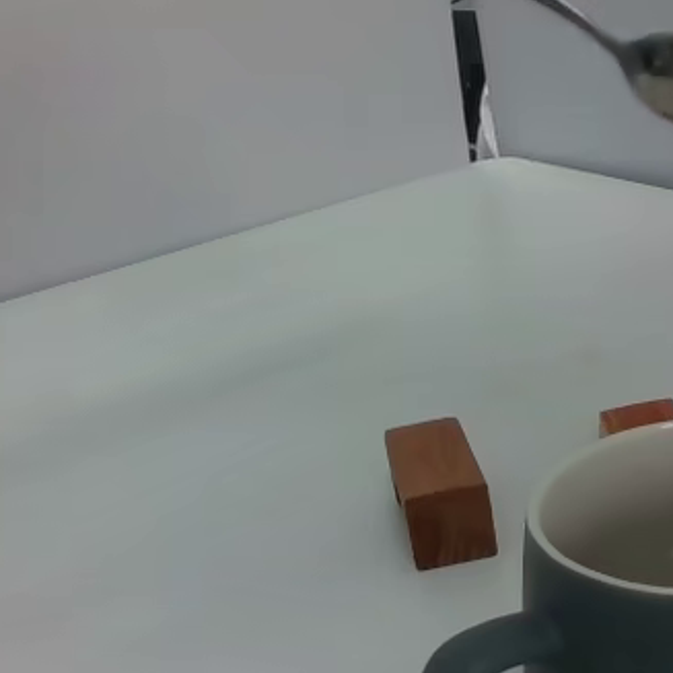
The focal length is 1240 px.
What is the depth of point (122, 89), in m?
0.84
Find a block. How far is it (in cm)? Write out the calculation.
Pixel: (441, 484)
Opposite edges: (397, 503), (483, 482)
Size in the image = √((483 − 397)² + (503 − 482)²) = 89 px
True size ≈ 3.0 cm
Distance from the camera = focal length × true size ÷ size in the image = 1240 × 3.0 ÷ 89 = 41.8 cm
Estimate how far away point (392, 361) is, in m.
0.63
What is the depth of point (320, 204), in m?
0.93
